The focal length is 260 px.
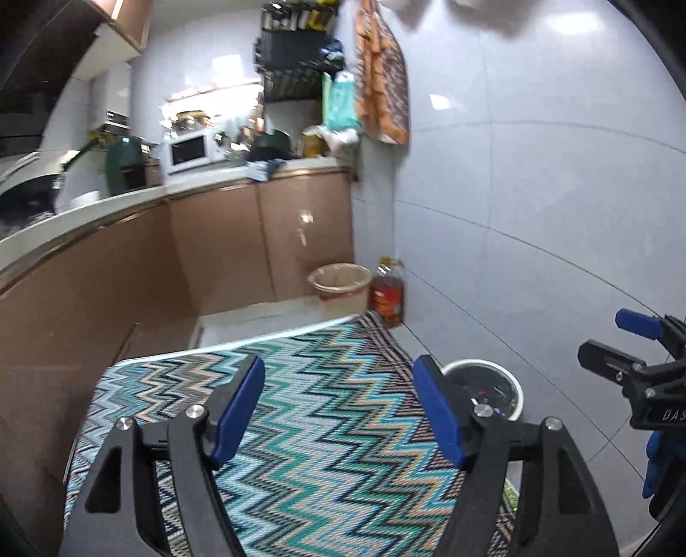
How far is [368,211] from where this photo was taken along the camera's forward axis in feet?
3.807

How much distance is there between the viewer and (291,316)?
4.653ft

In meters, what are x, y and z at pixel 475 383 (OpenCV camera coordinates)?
(0.397, 0.276, 0.661)

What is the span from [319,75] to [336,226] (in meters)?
0.838

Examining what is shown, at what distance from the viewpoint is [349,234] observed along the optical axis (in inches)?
53.85

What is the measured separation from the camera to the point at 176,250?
110.3cm

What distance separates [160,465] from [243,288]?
1.151 meters

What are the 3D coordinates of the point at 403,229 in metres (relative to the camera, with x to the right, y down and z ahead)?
(0.284, -0.265, 1.136)

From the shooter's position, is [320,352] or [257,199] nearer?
[320,352]

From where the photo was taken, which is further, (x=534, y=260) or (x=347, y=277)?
(x=347, y=277)

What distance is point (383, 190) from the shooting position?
44.39 inches

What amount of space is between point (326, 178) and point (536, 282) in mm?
1024

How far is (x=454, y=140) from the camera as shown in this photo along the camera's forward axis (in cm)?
67.2

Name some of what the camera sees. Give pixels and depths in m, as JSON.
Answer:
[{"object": "zigzag tablecloth", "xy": [325, 428], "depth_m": 0.306}]

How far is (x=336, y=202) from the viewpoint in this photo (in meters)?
1.276

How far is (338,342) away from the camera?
0.459 meters

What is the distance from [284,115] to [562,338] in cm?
187.6

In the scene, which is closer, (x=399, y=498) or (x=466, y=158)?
(x=399, y=498)
